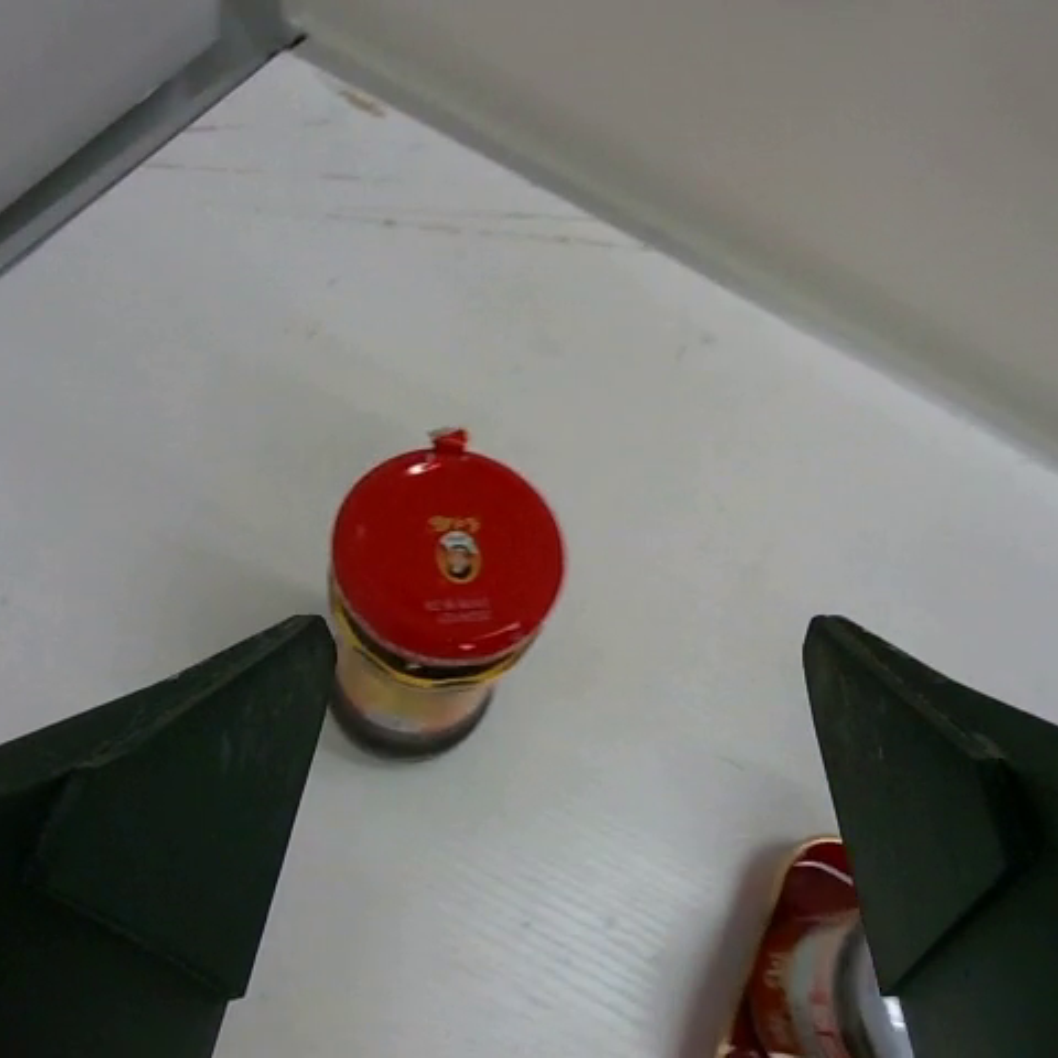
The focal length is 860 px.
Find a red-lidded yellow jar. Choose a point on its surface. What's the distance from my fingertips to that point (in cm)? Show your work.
Where the fingertips would meet: at (564, 637), depth ≈ 14.9 cm
Red-lidded yellow jar: at (448, 549), depth ≈ 23.8 cm
Forward = object depth - fingertip depth = 23.8 - 14.9 = 8.9 cm
Right of the fingertips ≈ -3.5 cm
Down from the fingertips ≈ -1.4 cm
Straight-line distance = √(forward² + right² + down²) = √(8.9² + (-3.5)² + (-1.4)²) = 9.7 cm
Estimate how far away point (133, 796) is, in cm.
8.8
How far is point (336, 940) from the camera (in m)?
0.31
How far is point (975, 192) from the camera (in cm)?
45.2
